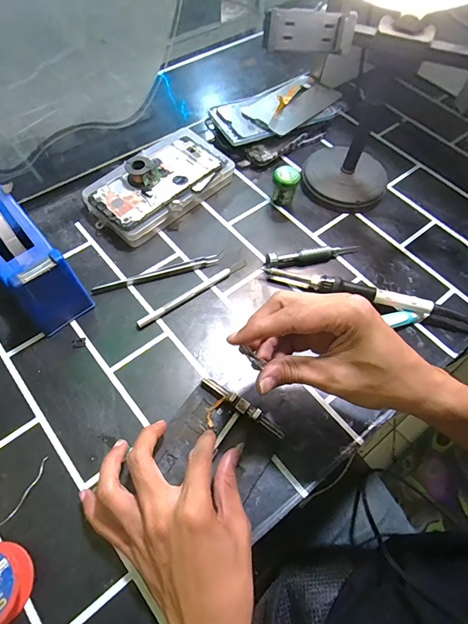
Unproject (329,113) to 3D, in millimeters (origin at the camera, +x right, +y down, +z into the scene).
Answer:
(128, -268, 529)

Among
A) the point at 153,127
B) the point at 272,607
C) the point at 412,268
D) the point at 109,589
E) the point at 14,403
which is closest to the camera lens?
the point at 109,589

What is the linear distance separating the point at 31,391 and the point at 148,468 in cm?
15.4

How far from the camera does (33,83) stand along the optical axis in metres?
0.361

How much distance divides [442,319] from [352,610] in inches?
11.77

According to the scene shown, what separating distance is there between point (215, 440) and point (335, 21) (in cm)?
37.8

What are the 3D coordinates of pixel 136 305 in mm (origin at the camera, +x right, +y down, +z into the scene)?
(-103, -5, 383)

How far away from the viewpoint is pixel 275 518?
0.951 feet

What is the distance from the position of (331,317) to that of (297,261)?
0.196m

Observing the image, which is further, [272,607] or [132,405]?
[272,607]

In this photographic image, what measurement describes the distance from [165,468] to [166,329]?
0.448ft

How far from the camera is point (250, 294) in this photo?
15.87 inches

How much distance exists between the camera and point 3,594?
227mm

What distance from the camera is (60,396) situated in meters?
0.326

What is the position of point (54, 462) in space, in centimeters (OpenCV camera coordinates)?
(-15.3, 12.9, 29.5)

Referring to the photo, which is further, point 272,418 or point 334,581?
point 334,581

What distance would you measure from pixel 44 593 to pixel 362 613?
0.912ft

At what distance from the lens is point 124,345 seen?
35.9 cm

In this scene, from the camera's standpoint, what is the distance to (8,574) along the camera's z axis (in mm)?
233

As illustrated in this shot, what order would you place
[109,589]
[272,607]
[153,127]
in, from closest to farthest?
[109,589], [272,607], [153,127]

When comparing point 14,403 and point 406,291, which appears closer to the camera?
point 14,403

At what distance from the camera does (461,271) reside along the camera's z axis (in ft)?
1.464

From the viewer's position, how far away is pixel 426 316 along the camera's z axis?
39.9 centimetres
